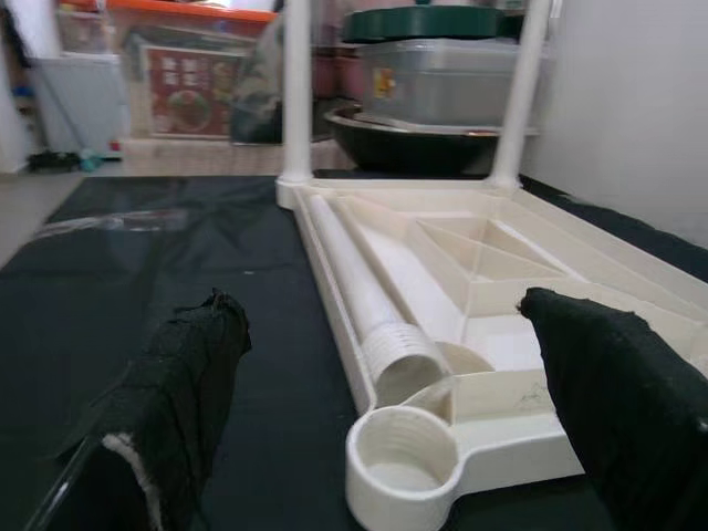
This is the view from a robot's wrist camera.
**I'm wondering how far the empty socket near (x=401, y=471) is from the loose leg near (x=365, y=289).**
Around 147 mm.

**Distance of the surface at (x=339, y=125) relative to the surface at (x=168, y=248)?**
Around 493 mm.

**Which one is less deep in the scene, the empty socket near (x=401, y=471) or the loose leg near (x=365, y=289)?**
The empty socket.

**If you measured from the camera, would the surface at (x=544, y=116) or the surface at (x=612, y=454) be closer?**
The surface at (x=612, y=454).

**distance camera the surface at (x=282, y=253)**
Around 487 mm.

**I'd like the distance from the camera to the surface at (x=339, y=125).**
Around 869 mm.

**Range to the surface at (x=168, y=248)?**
Around 478 mm.

